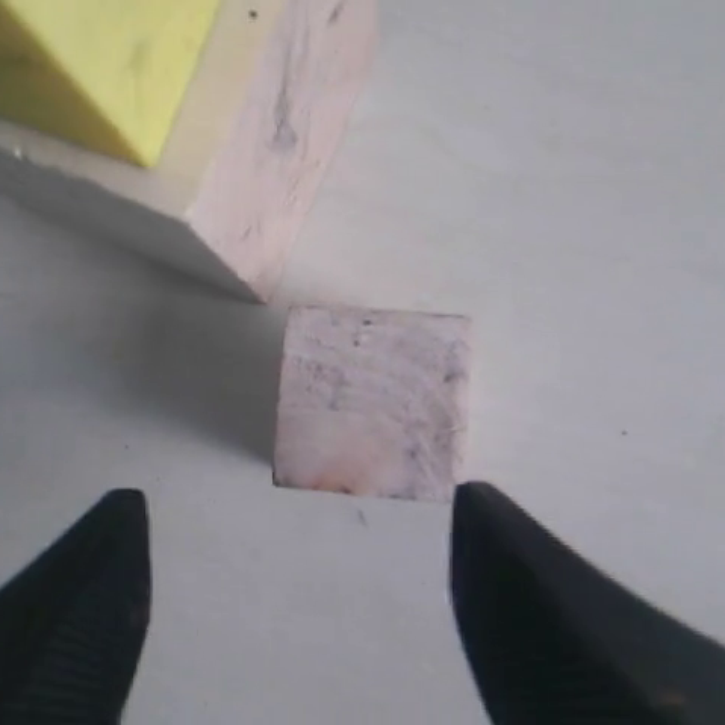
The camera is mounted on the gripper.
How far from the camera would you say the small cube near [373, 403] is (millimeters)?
155 mm.

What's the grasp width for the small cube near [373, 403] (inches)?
1.5 in.

